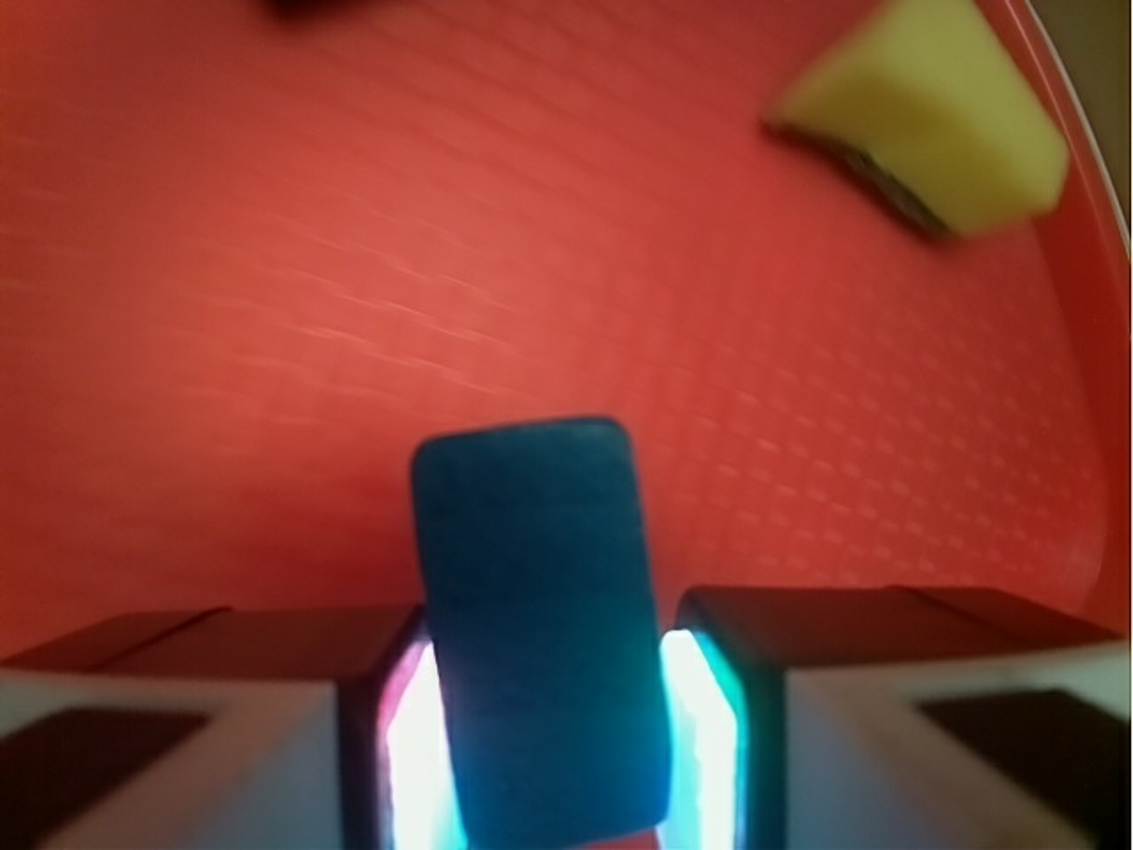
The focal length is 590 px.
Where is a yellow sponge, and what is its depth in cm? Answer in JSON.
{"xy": [930, 115], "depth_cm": 10.8}
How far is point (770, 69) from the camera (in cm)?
12.5
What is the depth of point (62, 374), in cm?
9.0
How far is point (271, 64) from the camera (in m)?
0.10
